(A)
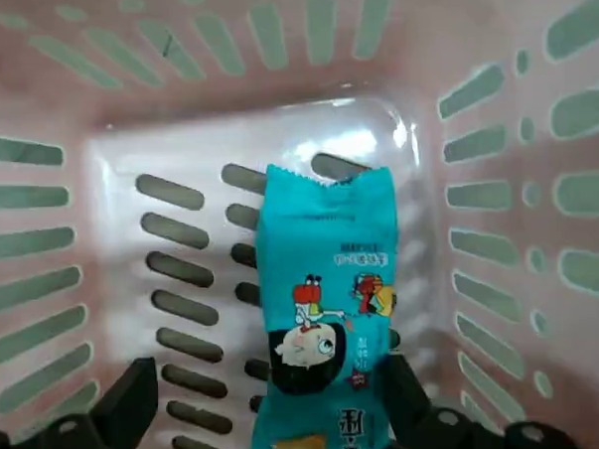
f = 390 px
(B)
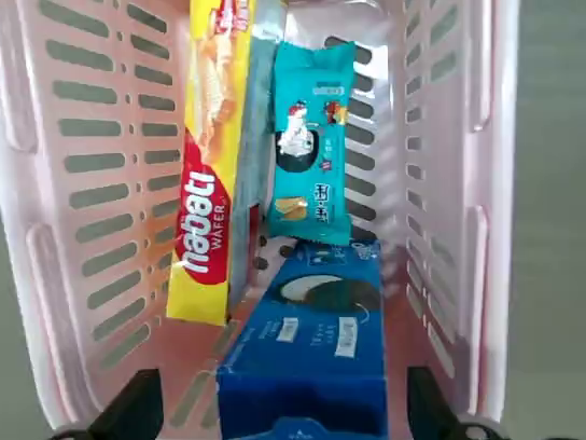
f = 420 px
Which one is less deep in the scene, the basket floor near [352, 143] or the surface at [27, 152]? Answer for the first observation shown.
the surface at [27, 152]
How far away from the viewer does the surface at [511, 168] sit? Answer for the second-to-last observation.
approx. 10.6 cm
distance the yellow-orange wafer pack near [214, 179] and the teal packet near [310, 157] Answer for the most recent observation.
approx. 7.5 cm
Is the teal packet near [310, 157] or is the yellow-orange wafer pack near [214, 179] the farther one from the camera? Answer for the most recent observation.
the teal packet
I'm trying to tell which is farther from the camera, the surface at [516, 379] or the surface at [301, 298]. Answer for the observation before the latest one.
the surface at [301, 298]
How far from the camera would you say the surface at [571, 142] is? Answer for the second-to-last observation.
approx. 8.3 cm
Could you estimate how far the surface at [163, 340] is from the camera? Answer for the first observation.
approx. 18.2 cm
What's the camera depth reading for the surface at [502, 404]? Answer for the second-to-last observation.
approx. 12.6 cm
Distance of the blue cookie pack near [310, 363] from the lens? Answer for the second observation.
approx. 14.4 cm
